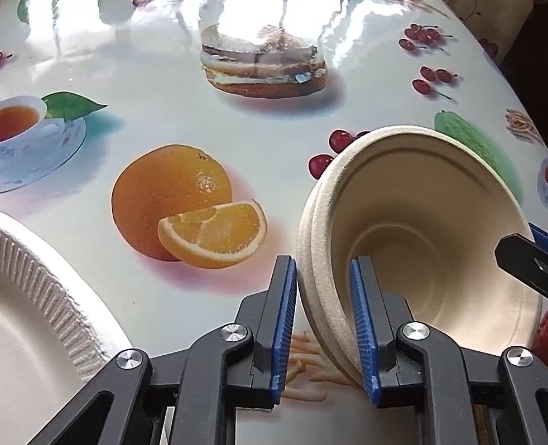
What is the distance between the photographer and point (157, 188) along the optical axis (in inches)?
6.77

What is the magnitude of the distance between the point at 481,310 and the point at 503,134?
0.20m

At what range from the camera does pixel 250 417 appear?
0.469 ft

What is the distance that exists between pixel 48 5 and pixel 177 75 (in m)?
0.15

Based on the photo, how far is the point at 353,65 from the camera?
246 mm

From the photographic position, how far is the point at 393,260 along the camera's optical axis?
0.582ft

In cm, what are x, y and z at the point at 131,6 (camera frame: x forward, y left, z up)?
(21.3, 11.8, 16.1)

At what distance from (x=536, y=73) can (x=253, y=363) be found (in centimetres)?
105.5

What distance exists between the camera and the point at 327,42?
25.0 centimetres

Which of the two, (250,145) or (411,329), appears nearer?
(411,329)

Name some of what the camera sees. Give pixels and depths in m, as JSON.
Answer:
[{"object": "counter", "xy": [144, 28], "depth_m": 0.208}]

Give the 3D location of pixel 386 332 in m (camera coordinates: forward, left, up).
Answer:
(0.080, -0.027, -0.028)

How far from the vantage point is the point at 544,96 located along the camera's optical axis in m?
0.69

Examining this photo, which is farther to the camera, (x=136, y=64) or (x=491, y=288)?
(x=136, y=64)

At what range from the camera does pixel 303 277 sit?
11.7 cm

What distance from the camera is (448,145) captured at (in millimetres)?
152

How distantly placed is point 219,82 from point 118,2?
123mm

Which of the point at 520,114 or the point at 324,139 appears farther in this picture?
the point at 520,114
